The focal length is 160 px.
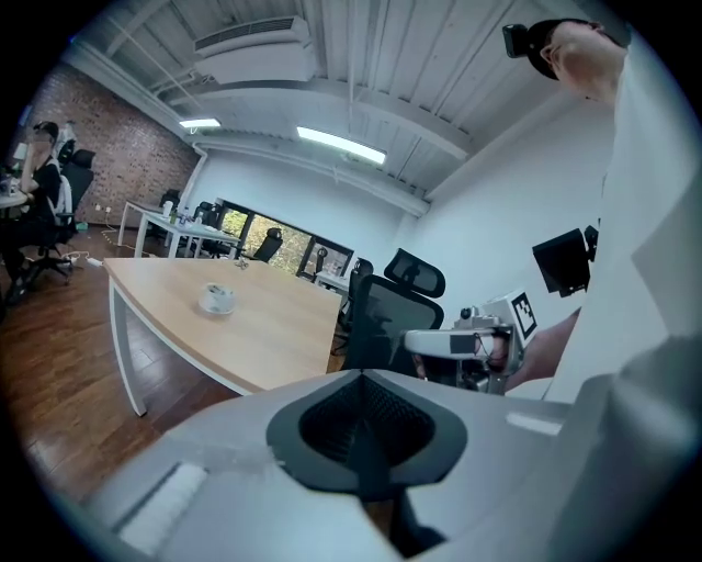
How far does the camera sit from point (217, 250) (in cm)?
232.7

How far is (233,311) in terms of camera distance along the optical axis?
1.357 ft

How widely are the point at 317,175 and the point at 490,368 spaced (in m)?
3.54

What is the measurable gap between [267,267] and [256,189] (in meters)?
2.79

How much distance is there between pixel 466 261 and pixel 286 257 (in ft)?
10.00

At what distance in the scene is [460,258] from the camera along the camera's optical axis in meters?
1.23

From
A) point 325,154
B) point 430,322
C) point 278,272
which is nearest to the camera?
point 430,322

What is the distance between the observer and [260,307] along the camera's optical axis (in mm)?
529

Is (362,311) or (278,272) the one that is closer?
(362,311)

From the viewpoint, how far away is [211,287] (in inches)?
15.38

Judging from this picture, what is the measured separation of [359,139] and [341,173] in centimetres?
58.7

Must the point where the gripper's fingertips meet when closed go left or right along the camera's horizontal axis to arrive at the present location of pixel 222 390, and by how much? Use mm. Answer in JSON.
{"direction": "left", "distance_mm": 258}

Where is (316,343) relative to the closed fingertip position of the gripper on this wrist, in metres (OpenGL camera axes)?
(-0.122, -0.125, -0.369)

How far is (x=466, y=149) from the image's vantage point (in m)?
1.22

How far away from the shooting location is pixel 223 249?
232.8 centimetres

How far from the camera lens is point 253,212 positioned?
2.99 metres

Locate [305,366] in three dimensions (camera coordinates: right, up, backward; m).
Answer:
(-0.112, -0.190, -0.353)

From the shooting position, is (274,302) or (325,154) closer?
(274,302)

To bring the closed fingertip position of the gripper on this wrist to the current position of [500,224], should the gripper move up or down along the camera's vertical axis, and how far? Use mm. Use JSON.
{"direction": "up", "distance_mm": 450}

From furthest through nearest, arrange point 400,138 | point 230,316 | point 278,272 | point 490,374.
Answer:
point 400,138
point 278,272
point 230,316
point 490,374

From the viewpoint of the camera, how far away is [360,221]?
9.581 ft

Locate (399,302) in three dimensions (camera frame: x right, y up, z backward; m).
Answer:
(0.202, -0.081, -0.716)

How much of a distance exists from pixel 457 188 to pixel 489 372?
6.853 feet

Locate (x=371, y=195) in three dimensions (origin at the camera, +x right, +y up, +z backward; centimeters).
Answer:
(31.7, 162.7, -283.6)

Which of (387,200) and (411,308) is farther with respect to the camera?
(387,200)

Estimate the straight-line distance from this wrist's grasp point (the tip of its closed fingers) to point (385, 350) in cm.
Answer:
63.2

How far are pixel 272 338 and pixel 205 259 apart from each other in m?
0.68
